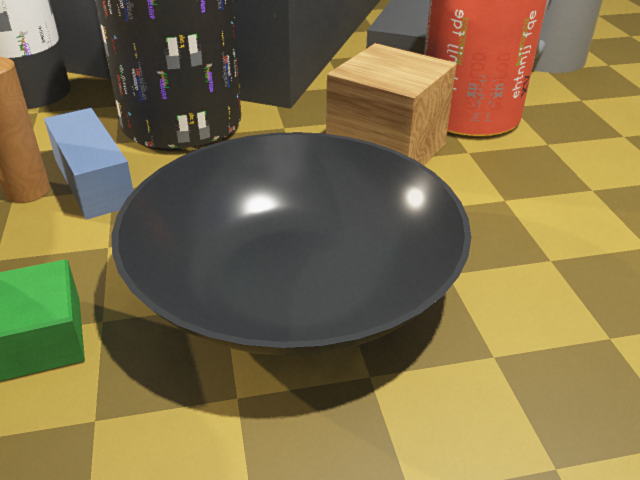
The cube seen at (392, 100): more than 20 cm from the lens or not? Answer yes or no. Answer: Yes
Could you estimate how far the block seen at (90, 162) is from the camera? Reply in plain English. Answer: It's 36.6 cm away.
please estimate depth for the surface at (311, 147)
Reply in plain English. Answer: About 37.4 cm.
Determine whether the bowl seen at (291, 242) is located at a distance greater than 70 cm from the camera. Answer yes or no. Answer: No
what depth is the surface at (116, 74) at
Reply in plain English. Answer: Close to 41.0 cm.
